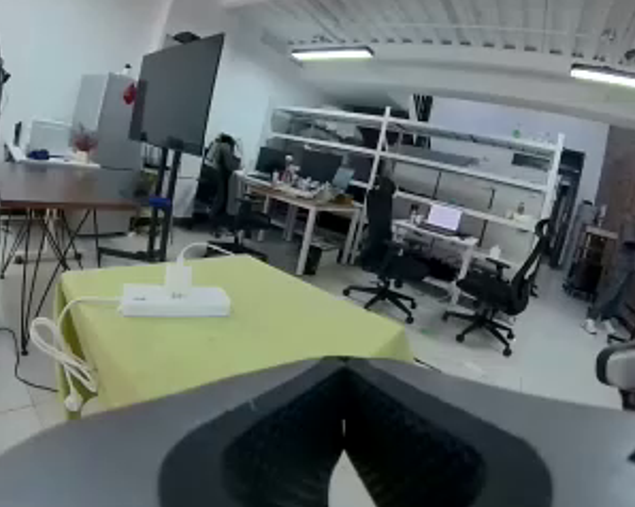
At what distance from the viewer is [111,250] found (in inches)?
93.11

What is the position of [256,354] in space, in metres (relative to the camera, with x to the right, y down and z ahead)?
(-0.112, 0.187, 0.588)

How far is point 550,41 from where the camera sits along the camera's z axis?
7.663 feet

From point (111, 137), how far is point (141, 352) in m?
2.79

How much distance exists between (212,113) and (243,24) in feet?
4.23

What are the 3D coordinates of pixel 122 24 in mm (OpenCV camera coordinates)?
(-2083, -2298, 2567)

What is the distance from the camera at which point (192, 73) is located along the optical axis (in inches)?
66.13

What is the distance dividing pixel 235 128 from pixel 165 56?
2.17 meters

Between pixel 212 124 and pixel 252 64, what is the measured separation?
3.462 feet

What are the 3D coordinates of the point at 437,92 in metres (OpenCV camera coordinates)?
(1.577, -2.089, 3.702)

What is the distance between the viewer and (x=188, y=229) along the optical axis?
3758mm

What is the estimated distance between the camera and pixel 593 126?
438.1 cm

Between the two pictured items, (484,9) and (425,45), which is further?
(425,45)

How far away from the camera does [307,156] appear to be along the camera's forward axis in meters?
3.74

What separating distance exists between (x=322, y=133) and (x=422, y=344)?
373.0 centimetres

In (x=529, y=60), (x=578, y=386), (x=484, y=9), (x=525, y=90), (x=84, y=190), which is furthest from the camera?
(x=525, y=90)

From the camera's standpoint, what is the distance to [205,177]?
145.43 inches

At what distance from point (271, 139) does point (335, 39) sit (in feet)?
5.67

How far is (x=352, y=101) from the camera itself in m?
5.00

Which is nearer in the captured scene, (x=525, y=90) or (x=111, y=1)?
(x=111, y=1)

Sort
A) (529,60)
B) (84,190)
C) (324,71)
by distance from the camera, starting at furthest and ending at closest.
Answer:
(324,71)
(529,60)
(84,190)

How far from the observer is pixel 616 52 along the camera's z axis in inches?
77.70

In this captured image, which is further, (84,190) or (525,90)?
(525,90)
